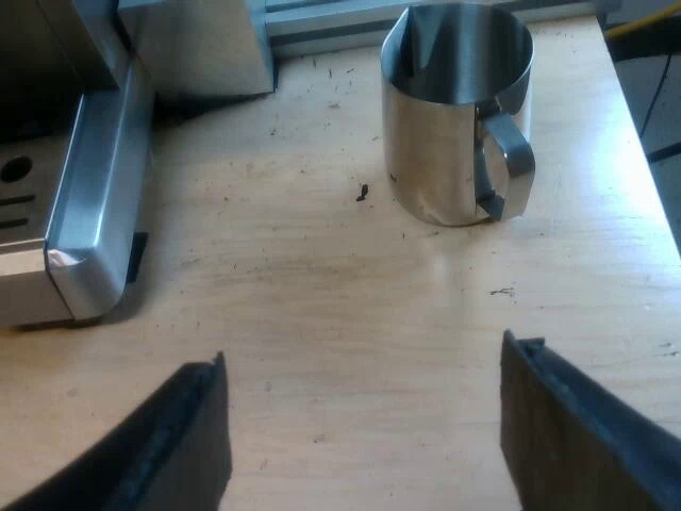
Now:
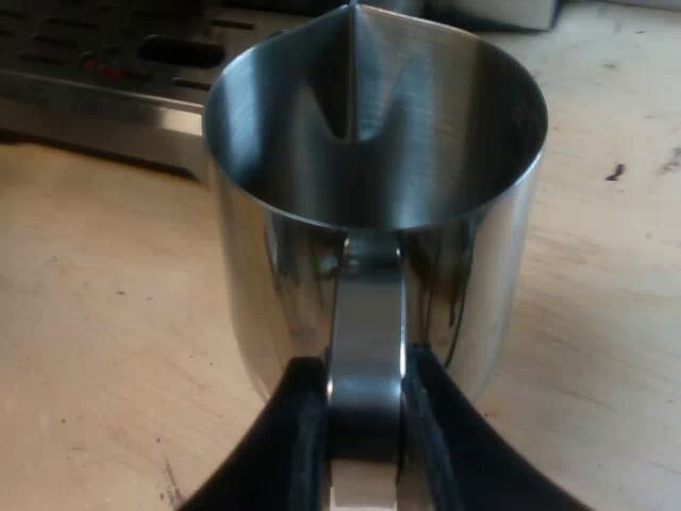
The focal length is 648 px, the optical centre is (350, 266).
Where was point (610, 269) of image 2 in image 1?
[385, 274]
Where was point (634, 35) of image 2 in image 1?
[345, 75]
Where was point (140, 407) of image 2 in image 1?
out of view
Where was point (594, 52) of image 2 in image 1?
[317, 98]
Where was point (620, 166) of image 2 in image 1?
[367, 185]
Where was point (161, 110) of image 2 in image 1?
out of view
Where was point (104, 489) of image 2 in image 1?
out of view
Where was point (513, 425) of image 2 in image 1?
[344, 443]
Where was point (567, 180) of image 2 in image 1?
[327, 211]
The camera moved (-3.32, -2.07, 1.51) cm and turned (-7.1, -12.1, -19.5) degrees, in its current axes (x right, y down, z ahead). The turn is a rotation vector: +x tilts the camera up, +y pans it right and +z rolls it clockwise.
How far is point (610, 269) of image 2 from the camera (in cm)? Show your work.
In image 1: (385, 274)
Lens distortion: small
Corrected for the turn = (385, 274) rotated by (7.1, 12.1, 19.5) degrees = (533, 229)
Disparity in x = 533 - 610 = -77 px
Pixels from centre = 533 - 350 = 183 px
Depth = (focal length * move right - pixels from centre * move ahead) / disparity = (648 * (-3.32) - 183 * 1.51) / (-77) = (-2151.36 - 276.33) / (-77) = -2427.69 / (-77) = 31.5 cm
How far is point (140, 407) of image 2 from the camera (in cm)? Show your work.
In image 1: out of view, so can't triangulate
Depth ≈ 32.7 cm
